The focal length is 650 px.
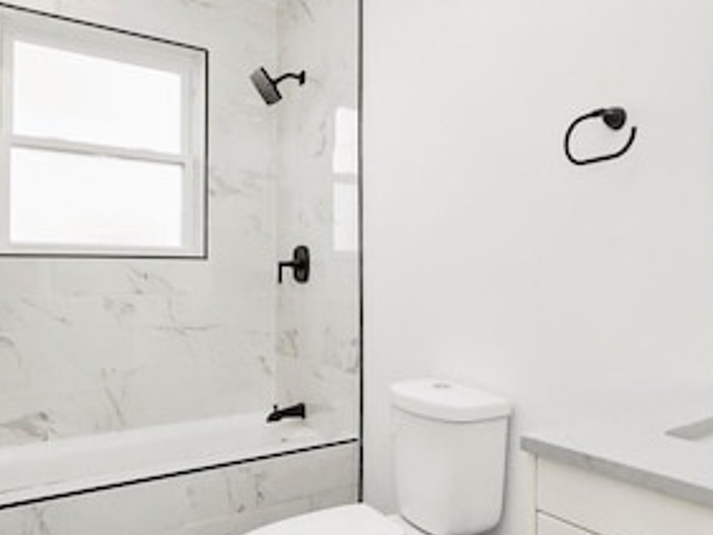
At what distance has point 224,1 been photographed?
324 cm

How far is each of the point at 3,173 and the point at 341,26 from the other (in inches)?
56.0

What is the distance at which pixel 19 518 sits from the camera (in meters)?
2.08

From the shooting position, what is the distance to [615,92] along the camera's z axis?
1421mm

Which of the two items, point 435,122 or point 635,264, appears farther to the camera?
point 435,122

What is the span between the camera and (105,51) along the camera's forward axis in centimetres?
312

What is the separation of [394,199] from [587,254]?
92 centimetres

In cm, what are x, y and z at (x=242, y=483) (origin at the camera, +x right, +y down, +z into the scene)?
(-35, 73, 234)

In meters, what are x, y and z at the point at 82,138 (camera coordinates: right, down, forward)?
(-1.09, -0.54, 3.09)

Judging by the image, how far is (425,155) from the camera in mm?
2120

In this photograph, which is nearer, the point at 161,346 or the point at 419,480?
the point at 419,480

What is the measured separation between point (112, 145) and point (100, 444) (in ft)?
4.12

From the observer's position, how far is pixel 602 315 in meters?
1.44

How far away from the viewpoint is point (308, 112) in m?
3.00

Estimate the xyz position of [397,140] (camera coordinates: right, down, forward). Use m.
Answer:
(0.16, -0.44, 2.28)

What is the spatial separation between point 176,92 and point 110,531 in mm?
1933

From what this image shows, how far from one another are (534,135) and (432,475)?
948 mm

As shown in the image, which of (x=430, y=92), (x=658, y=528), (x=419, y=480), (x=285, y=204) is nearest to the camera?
(x=658, y=528)

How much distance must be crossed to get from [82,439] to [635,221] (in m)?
2.42

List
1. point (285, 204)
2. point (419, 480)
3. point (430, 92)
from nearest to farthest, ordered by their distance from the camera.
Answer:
1. point (419, 480)
2. point (430, 92)
3. point (285, 204)

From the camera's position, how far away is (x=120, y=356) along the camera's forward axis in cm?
302

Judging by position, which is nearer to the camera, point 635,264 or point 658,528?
point 658,528

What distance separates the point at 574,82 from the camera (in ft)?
5.03
